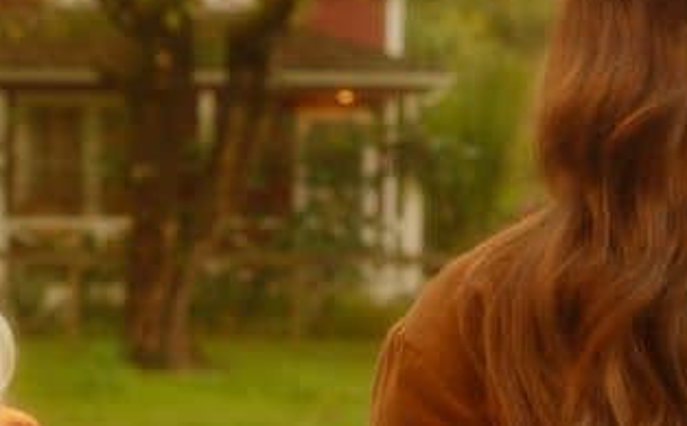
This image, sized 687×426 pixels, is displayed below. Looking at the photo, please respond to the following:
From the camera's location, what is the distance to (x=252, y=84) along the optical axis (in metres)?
20.0

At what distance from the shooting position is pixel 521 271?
2.48 metres

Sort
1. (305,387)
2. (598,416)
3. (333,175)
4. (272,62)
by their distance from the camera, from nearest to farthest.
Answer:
(598,416) → (305,387) → (272,62) → (333,175)

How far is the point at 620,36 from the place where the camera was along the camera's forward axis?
248 centimetres

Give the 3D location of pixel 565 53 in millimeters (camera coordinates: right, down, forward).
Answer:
(274, -198, 2556)

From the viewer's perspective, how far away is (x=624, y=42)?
2464 mm

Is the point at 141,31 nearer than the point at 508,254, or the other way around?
the point at 508,254

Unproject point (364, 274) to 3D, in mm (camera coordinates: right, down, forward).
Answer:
(250, 744, 24892)

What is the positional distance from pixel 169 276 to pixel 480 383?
17.4m

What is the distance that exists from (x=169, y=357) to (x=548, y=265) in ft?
55.2

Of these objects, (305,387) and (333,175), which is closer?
(305,387)

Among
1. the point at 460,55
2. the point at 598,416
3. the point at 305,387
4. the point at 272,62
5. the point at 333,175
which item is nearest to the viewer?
the point at 598,416

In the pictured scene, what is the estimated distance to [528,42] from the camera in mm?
51071

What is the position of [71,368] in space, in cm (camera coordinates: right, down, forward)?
(-244, 139, 1820)

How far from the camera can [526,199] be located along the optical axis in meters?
2.71

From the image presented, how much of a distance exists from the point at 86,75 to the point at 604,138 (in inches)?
935

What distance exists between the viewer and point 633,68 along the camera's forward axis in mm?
2445

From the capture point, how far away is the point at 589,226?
2493 mm

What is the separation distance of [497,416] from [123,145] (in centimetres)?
2419

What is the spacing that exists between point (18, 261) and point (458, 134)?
23.5 ft

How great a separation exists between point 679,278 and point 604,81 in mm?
250

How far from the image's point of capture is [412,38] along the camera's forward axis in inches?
1759
